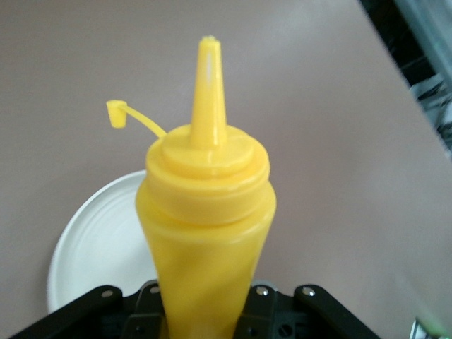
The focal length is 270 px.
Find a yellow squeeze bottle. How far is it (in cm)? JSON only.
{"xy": [206, 199], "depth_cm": 7.8}
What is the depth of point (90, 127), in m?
0.291
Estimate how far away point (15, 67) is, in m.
0.268
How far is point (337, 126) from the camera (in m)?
0.528
